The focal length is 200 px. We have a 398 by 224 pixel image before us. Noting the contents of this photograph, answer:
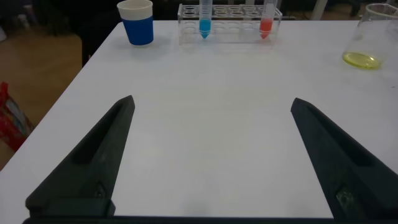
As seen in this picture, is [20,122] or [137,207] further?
[20,122]

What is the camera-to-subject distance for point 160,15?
0.996 metres

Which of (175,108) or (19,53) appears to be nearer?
(175,108)

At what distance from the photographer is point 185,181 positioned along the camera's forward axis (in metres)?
0.238

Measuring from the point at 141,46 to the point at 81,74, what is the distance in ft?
0.510

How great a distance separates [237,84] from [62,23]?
2.816 meters

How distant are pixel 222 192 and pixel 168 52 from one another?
1.122 feet

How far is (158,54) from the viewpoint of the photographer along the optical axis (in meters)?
0.458

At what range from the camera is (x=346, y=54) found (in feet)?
1.400

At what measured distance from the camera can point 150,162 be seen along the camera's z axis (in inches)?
10.12

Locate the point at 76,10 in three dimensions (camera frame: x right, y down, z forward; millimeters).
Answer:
(-498, -422, 830)

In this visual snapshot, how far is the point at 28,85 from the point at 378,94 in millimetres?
2113

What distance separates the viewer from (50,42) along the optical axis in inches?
87.29

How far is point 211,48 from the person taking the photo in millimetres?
481

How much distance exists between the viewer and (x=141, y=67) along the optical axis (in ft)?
1.379

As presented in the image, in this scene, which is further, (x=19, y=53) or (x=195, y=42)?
(x=19, y=53)

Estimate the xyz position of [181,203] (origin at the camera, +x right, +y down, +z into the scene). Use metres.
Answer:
(-0.015, 0.101, 0.219)
